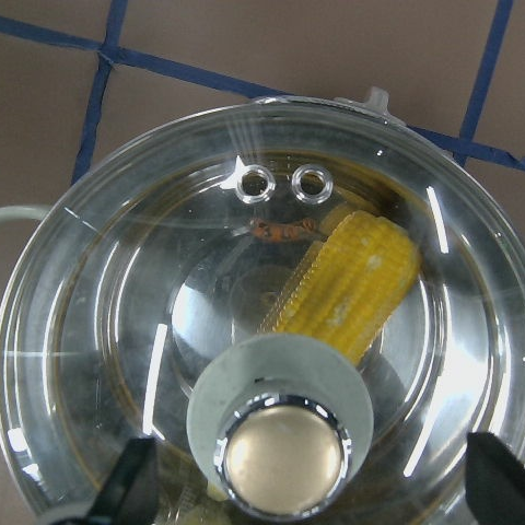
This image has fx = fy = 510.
In the hand cam, gripper up or down to aim squarely at the corn at (351,279)? up
How far forward must the end effector still travel before its fingertips come level with the corn at (351,279)? 92 mm
Is the lid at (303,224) at a distance of less than 90 mm from the tips of the gripper fingers? no
How far laterally do the gripper fingers have to travel to be aligned with the corn at (351,279)? right 27 mm
